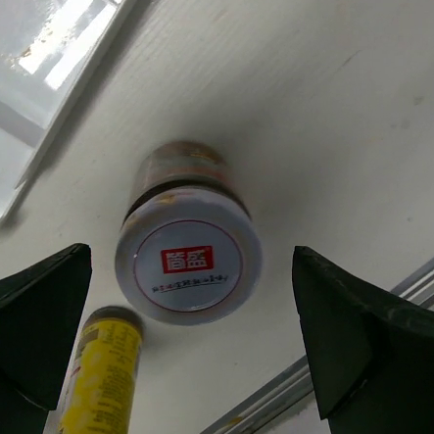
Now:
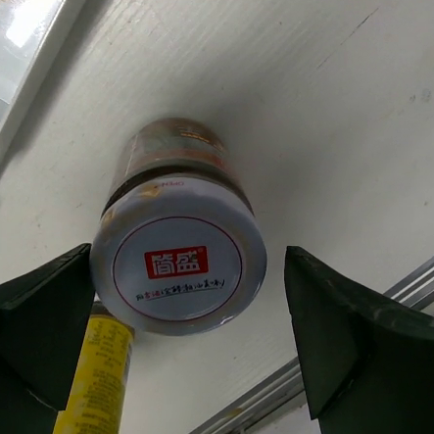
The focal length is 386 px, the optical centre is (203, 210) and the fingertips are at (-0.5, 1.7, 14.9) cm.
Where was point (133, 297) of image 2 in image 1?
[150, 289]
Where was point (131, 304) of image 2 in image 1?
[148, 295]
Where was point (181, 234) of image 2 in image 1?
[192, 235]
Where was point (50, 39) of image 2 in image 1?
[84, 74]
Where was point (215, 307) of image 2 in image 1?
[218, 299]
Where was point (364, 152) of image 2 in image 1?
[352, 172]
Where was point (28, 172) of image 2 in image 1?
[54, 187]
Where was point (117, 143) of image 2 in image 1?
[133, 162]
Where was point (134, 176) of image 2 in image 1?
[152, 188]
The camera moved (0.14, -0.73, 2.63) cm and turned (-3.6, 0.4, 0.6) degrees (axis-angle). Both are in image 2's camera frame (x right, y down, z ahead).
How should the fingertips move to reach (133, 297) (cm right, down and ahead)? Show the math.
In image 1: (150, 289)
Lens distortion: small
With the camera's turn undone = (150, 289) rotated by (3.6, -0.4, -0.6) degrees = (149, 265)
Shift in y = 265 - 297 = -32 px
Pixels from centre = 265 - 210 = 55 px
Depth = (focal length · move down - pixels from centre · move ahead) / shift = (386 · (-0.73) - 55 · 2.63) / (-32) = (-281.78 - 144.65) / (-32) = -426.43 / (-32) = 13.3 cm
Right of the camera = (x - centre x) · depth / focal length = (133 - 203) · 13.3 / 386 = -2.4 cm
Down from the camera = (y - centre y) · depth / focal length = (297 - 210) · 13.3 / 386 = 3.0 cm
Offset = (right, down, depth) - fingertips = (-2.4, 3.0, 13.3) - (-0.5, 1.7, 14.9) = (-1.9, 1.3, -1.6) cm
Is that point where the fingertips would close? yes
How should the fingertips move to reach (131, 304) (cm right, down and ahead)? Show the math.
In image 1: (148, 295)
Lens distortion: small
With the camera's turn undone = (148, 295) rotated by (3.6, -0.4, -0.6) degrees = (147, 271)
Shift in y = 271 - 304 = -33 px
Pixels from centre = 271 - 210 = 61 px
Depth = (focal length · move down - pixels from centre · move ahead) / shift = (386 · (-0.73) - 61 · 2.63) / (-33) = (-281.78 - 160.43) / (-33) = -442.21 / (-33) = 13.4 cm
Right of the camera = (x - centre x) · depth / focal length = (131 - 203) · 13.4 / 386 = -2.5 cm
Down from the camera = (y - centre y) · depth / focal length = (304 - 210) · 13.4 / 386 = 3.3 cm
Offset = (right, down, depth) - fingertips = (-2.5, 3.3, 13.4) - (-0.5, 1.7, 14.9) = (-2.0, 1.6, -1.5) cm
Is that point where the fingertips would close? yes
